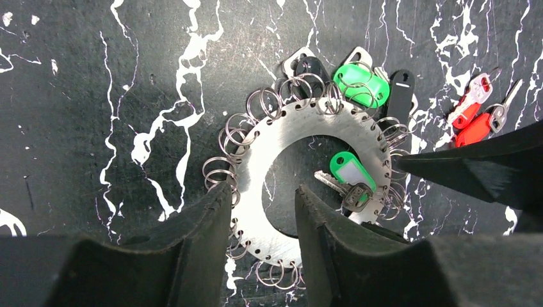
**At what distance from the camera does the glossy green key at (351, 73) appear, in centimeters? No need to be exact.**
About 20 centimeters from the camera.

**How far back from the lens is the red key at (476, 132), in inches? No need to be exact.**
Around 10 inches.

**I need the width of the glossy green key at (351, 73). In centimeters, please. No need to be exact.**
The glossy green key at (351, 73): about 2 centimeters.

